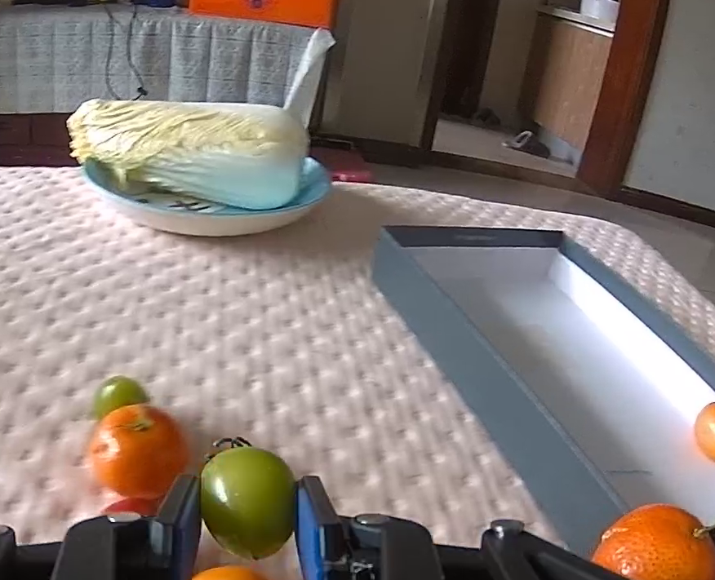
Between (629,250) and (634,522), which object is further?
(629,250)

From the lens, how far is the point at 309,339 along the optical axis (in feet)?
1.16

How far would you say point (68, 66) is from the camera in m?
1.54

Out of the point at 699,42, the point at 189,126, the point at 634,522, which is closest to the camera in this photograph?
the point at 634,522

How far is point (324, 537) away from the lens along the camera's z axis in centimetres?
10.4

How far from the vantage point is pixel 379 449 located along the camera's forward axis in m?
0.28

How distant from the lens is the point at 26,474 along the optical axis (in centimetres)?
22.0

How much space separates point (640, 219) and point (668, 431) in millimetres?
2555

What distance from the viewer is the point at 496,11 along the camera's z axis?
10.747 feet

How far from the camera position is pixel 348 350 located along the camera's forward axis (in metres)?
0.35

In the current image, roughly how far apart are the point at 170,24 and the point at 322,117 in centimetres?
75.4

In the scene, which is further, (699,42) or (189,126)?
(699,42)

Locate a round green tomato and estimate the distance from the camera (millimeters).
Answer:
(248, 502), 130 millimeters

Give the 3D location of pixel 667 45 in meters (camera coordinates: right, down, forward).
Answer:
(1.418, -1.098, 2.311)

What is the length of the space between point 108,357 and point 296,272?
0.513 feet

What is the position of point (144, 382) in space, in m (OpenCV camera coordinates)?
(-0.105, 0.046, 0.288)

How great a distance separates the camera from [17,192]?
454 millimetres

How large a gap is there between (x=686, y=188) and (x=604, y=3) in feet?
3.41
